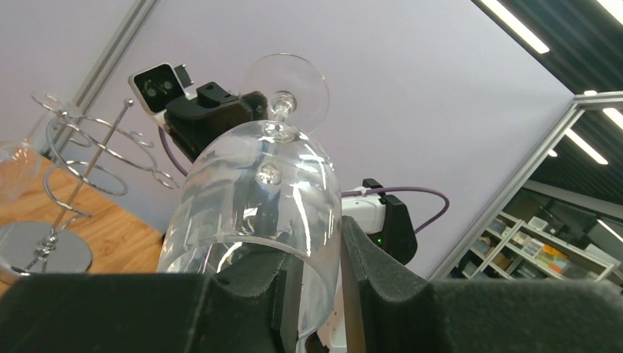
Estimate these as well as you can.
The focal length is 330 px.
Prompt: The spot at pixel 241,34 is how far from the camera (cm)? Digits only.
Response: 82.2

Prompt: Please tell me whether the spot at pixel 512,23 or the spot at pixel 36,35 is farther from the camera.
Response: spot at pixel 512,23

Prompt: What depth would a depth sensor at the camera report for the spot at pixel 152,176 (cm)? Digits only.
Response: 88.0

Prompt: The spot at pixel 128,336 — depth (cm)? Digits only.
Response: 3.1

Prompt: Given the spot at pixel 361,149 and the spot at pixel 482,337, return the one closer to the camera.
Response: spot at pixel 482,337

Prompt: Quick check: how far is the spot at pixel 361,149 from the spot at pixel 128,336 (cm)? Digits only.
Response: 86.6

